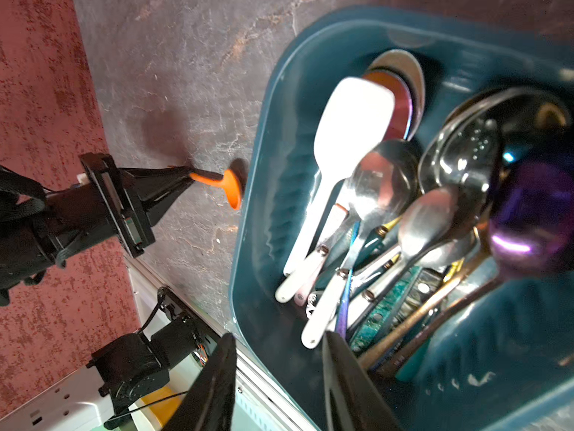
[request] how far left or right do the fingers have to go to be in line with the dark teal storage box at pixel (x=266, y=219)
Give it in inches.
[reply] left by 0.4
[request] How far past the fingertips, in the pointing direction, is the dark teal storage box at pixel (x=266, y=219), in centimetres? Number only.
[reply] 10.5
